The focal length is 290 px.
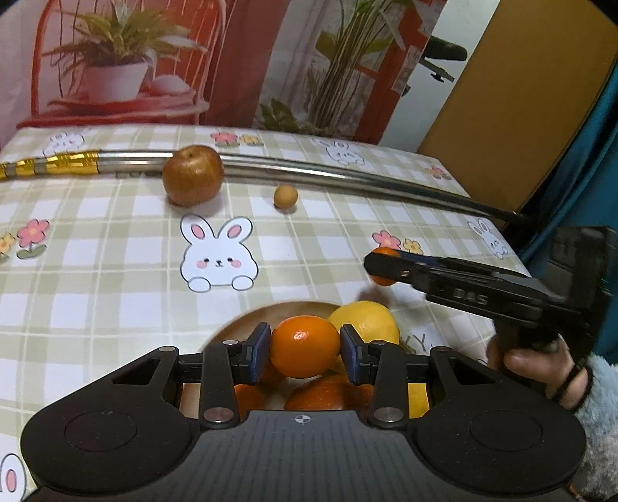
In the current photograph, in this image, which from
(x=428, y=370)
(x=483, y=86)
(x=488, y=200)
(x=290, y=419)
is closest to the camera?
(x=290, y=419)

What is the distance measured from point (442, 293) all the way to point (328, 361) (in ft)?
0.373

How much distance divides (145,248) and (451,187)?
0.576m

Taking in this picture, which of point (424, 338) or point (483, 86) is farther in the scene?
point (483, 86)

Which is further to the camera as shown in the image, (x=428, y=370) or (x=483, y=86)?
(x=483, y=86)

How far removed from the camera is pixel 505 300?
0.531 ft

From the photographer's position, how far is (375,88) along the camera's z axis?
634mm

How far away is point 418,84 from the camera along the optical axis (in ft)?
2.708

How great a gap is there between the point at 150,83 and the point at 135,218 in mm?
394

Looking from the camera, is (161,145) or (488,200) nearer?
(161,145)

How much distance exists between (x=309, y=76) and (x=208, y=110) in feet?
0.783

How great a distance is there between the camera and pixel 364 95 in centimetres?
64.6

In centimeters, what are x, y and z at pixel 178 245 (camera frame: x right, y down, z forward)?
(-11.3, -1.5, 24.6)

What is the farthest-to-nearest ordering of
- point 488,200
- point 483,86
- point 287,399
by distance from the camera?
point 488,200 → point 483,86 → point 287,399

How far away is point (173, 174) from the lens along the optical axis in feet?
0.803

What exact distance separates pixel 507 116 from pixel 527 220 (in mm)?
269

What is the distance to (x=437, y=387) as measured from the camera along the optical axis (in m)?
0.074

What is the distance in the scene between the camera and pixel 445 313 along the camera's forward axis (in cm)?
29.6

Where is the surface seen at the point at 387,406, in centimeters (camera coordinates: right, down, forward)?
(2.1, 3.6, 6.4)

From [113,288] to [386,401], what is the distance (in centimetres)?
21.8

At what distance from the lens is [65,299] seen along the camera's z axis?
0.569 feet

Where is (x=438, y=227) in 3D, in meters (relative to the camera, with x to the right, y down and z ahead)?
(0.208, -0.054, 0.411)

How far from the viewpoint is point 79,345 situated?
0.521 feet
